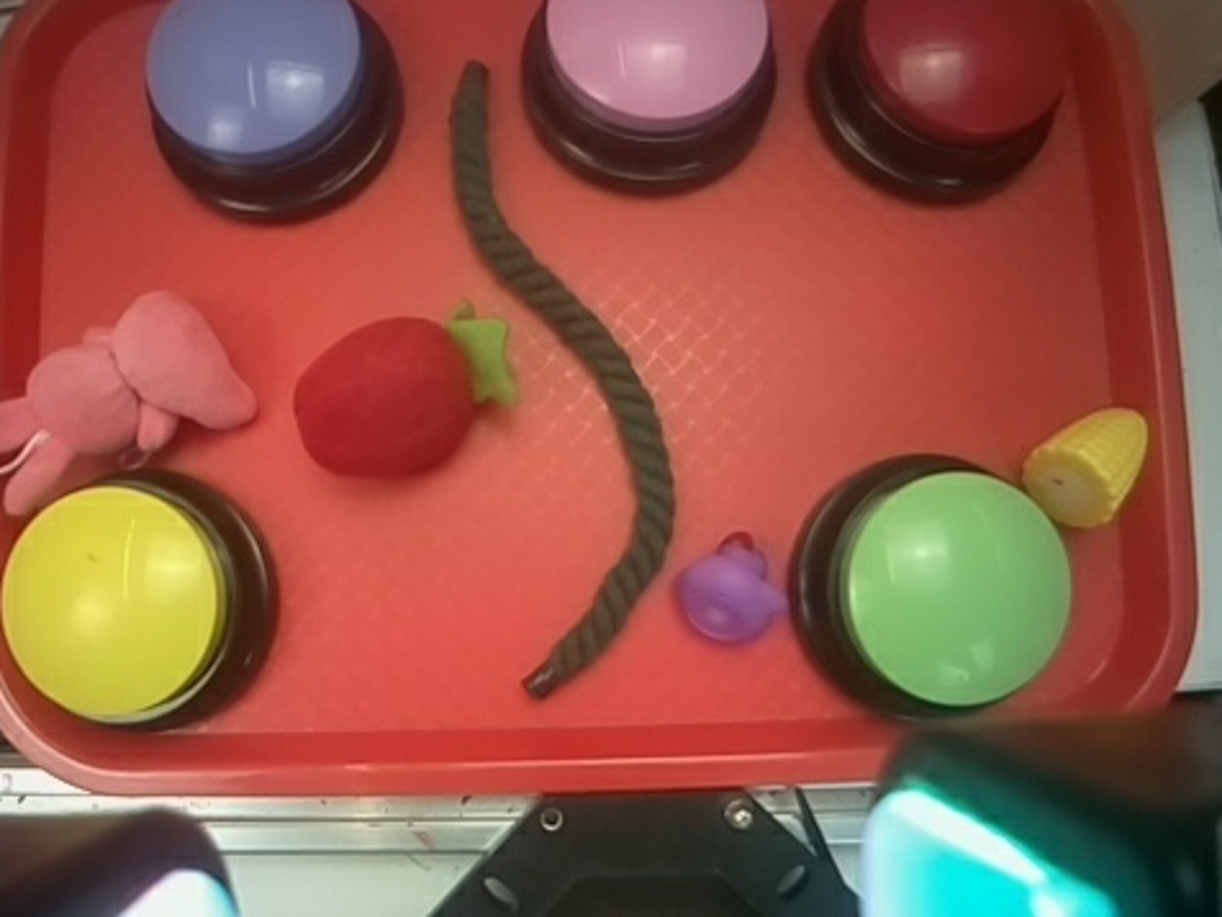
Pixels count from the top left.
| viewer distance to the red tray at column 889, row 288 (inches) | 12 |
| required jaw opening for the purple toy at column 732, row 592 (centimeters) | 3 |
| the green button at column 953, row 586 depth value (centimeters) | 26 |
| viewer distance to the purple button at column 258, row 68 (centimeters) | 26 |
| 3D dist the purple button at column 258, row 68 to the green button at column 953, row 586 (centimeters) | 27 |
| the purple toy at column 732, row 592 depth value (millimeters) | 260 |
